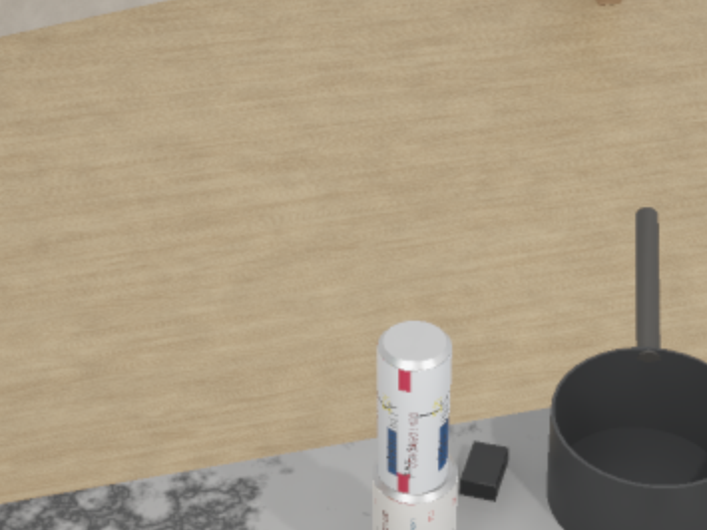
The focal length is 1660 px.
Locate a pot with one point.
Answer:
[648, 439]

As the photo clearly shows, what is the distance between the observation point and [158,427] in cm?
259.8

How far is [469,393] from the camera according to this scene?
8.691ft

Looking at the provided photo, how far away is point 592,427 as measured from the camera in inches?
57.63

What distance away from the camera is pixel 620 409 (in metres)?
1.461

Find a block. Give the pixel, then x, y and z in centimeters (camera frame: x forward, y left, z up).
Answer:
(484, 471), at (141.2, -11.2, -17.6)

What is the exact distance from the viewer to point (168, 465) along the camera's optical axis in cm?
253.3
